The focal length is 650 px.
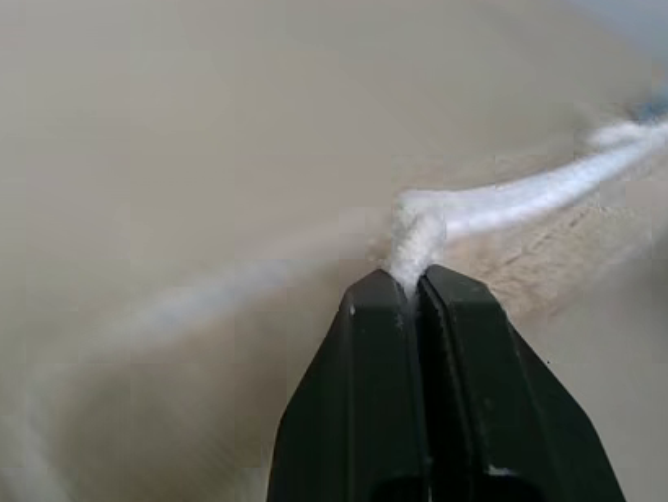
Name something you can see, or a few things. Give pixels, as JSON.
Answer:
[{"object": "white cord", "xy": [502, 204]}]

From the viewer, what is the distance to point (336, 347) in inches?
2.92

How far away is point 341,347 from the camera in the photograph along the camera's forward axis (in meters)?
0.073

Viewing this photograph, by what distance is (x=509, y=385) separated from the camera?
6.7 cm

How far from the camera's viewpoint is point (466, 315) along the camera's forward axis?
77 millimetres

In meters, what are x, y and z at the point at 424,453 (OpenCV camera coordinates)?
(0.009, 0.019, 0.061)

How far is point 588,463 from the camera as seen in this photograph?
62 millimetres

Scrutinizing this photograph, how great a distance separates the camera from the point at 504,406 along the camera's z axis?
0.065 m

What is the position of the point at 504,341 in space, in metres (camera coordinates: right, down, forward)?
(0.019, 0.010, 0.073)

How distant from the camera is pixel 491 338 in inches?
2.89

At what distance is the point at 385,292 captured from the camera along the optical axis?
0.275 feet
